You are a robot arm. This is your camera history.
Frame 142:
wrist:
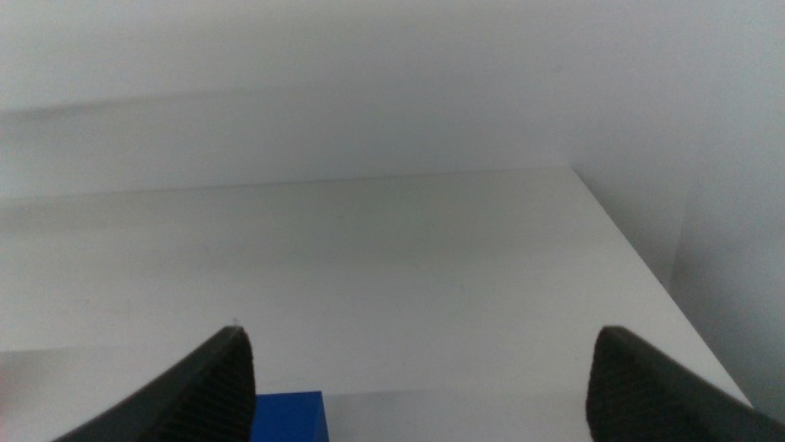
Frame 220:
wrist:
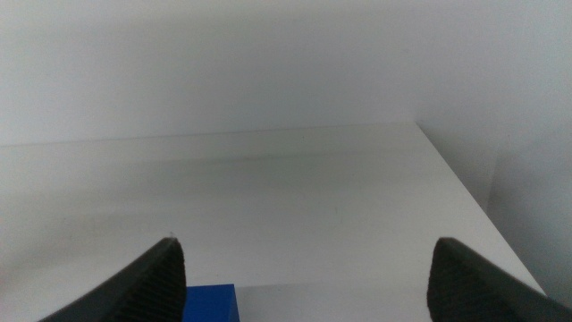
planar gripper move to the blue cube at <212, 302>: Left: 5.6 centimetres, down: 11.3 centimetres.
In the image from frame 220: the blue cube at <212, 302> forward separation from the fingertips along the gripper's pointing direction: 12.5 centimetres.
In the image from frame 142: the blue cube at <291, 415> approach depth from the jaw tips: 12.4 centimetres.
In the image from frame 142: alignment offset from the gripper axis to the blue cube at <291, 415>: Left: 5.5 centimetres, down: 11.2 centimetres.
